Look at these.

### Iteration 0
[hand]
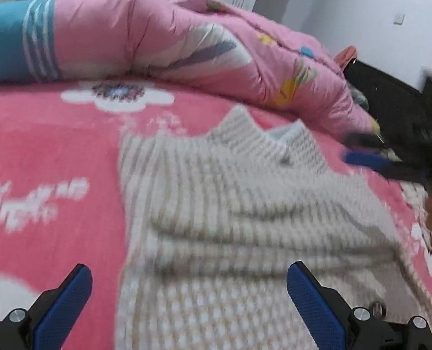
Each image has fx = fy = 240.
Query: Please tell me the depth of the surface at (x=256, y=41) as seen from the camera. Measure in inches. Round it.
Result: 24 inches or so.
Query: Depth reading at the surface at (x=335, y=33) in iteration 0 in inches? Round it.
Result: Estimated at 68 inches.
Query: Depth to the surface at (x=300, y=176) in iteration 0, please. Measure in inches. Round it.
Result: About 13 inches.

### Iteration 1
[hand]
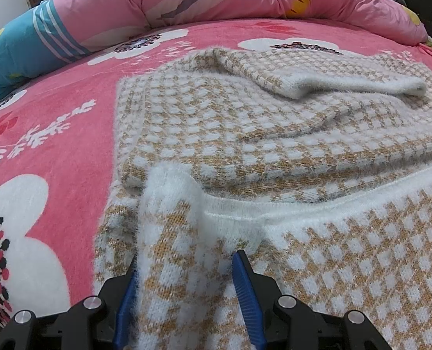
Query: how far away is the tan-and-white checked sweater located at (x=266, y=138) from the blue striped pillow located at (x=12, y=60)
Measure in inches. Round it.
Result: That's roughly 29 inches.
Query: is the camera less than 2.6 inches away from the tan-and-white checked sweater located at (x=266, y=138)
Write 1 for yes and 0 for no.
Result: 0
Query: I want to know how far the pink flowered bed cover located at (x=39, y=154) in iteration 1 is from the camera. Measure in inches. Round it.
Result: The depth is 8 inches.
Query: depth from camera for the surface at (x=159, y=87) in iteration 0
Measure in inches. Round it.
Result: About 22 inches.
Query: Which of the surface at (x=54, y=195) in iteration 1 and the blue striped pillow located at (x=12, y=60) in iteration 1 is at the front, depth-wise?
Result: The surface at (x=54, y=195) in iteration 1 is the nearer one.
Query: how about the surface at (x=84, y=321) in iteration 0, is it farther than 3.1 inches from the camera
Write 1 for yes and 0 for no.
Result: 1
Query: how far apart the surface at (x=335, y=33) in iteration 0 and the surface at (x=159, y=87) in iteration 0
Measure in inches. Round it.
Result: Best guess: 80 inches.
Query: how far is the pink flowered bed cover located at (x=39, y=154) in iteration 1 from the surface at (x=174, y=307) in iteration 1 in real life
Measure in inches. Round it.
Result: Roughly 9 inches.
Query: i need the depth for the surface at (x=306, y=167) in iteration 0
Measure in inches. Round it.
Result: About 15 inches from the camera.
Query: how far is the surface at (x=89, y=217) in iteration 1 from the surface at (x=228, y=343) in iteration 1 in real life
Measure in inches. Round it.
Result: Straight line: 5 inches.
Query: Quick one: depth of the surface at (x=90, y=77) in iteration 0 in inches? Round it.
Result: It's roughly 20 inches from the lens.
